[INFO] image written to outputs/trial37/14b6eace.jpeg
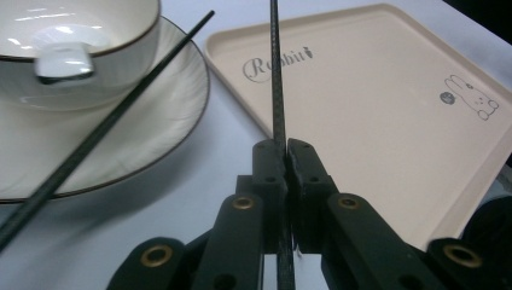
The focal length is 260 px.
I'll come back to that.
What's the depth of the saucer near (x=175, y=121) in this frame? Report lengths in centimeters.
About 18.6 cm.
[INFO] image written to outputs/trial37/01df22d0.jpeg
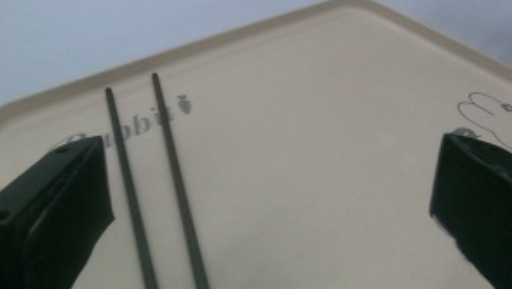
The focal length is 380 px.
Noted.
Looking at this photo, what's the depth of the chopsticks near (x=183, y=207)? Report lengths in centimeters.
About 19.4 cm.
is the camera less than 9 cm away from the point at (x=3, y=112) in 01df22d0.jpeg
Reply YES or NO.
NO.
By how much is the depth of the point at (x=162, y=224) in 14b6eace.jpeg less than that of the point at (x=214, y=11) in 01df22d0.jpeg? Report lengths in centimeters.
19.9 cm.
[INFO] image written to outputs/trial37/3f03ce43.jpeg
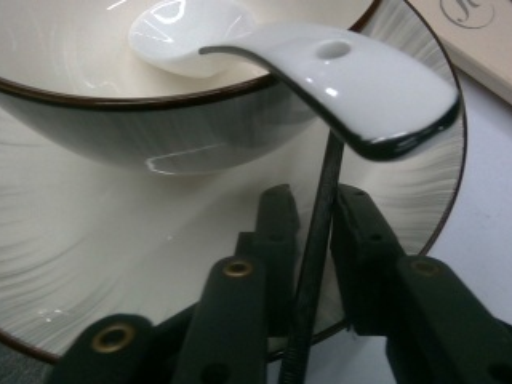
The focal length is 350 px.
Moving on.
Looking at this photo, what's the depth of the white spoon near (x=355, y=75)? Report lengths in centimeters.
About 5.0 cm.
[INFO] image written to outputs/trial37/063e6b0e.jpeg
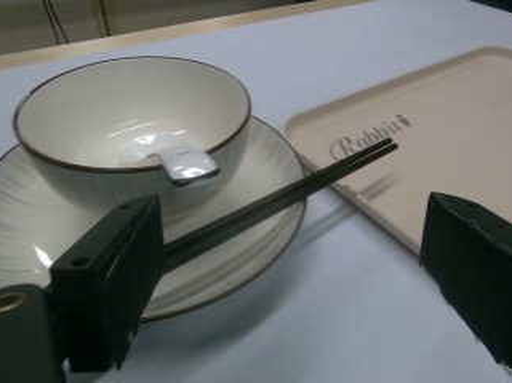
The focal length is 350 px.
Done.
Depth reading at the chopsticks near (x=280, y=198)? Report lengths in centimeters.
About 18.6 cm.
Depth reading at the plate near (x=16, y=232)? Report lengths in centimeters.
About 19.3 cm.
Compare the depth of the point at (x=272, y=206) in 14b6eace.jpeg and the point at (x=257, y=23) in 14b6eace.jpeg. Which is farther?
The point at (x=257, y=23) in 14b6eace.jpeg.
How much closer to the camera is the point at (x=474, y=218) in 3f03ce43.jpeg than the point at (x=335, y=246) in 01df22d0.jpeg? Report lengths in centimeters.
6.4 cm.
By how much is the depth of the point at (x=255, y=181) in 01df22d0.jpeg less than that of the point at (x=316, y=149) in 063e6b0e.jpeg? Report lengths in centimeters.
6.4 cm.
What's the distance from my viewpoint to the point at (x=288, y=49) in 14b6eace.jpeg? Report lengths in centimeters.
About 29.3 cm.
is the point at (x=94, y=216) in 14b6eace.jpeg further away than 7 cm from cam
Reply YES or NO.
YES.
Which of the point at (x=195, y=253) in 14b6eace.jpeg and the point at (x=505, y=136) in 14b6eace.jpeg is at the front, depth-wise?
The point at (x=195, y=253) in 14b6eace.jpeg.
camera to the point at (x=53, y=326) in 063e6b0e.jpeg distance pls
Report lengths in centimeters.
About 6.1 cm.
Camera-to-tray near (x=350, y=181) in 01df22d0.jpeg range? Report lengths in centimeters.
About 22.6 cm.
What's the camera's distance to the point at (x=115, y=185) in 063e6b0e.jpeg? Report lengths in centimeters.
About 14.7 cm.
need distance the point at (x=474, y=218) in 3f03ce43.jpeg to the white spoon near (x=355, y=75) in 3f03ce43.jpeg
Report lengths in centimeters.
About 11.0 cm.
